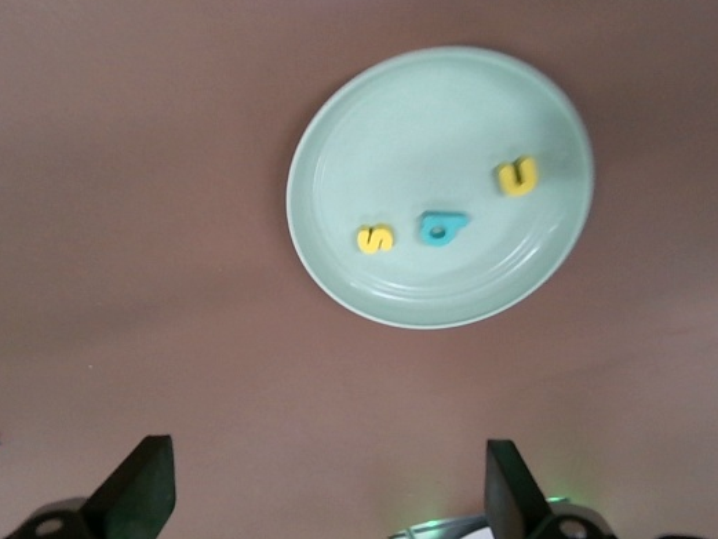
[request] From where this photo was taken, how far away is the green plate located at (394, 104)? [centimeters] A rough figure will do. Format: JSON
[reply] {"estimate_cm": 33}
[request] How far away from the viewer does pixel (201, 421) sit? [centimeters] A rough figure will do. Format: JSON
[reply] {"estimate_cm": 48}
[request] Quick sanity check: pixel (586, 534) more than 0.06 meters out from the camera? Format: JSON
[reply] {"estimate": true}
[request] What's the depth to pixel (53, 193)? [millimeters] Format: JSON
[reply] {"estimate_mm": 359}
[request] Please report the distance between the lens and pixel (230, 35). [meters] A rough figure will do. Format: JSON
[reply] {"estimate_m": 0.31}
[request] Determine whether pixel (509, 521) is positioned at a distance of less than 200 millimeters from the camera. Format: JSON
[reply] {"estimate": true}
